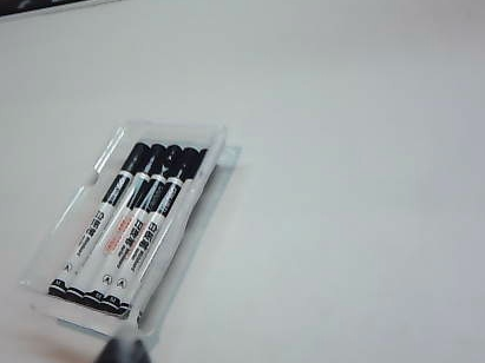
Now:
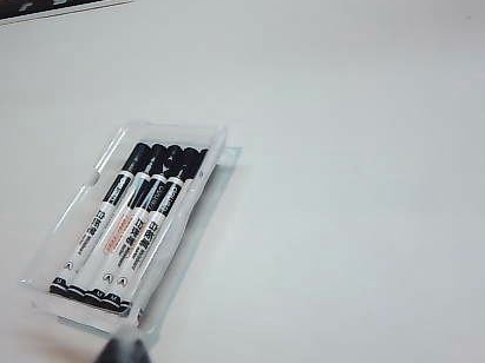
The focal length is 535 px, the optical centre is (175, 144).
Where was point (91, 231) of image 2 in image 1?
[90, 232]
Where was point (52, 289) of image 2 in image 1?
[51, 291]
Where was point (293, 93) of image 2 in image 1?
[293, 92]
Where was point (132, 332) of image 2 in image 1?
[132, 333]
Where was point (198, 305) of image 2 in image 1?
[198, 307]
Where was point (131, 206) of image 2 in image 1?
[130, 207]
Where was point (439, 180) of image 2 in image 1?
[440, 180]
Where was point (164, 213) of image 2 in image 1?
[163, 214]
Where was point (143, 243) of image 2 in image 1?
[142, 244]
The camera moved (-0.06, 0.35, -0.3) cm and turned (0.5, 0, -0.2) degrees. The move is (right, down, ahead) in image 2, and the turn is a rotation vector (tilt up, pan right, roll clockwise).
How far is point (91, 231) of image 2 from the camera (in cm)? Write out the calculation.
In image 1: (90, 232)
Lens distortion: small
Corrected for the turn = (90, 232) rotated by (-0.5, 0, 0.2) degrees = (90, 237)
Shift in y = 237 - 231 = 6 px, too small to triangulate
Estimated depth ≈ 40.8 cm
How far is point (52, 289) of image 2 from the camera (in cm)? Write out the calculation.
In image 1: (51, 291)
Lens distortion: small
Corrected for the turn = (51, 291) rotated by (-0.5, 0, 0.2) degrees = (50, 296)
Shift in y = 296 - 289 = 7 px, too small to triangulate
Estimated depth ≈ 38.3 cm
